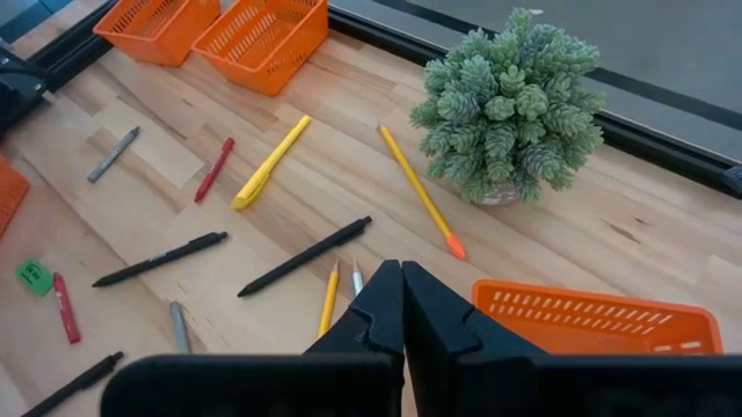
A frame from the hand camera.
Q: If the red crayon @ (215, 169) were nudged away from the picture's centre line, which way would it travel, left or right?
A: left
Q: In the picture, is moving to the red crayon from the centre a move away from or towards the right edge?
A: away from
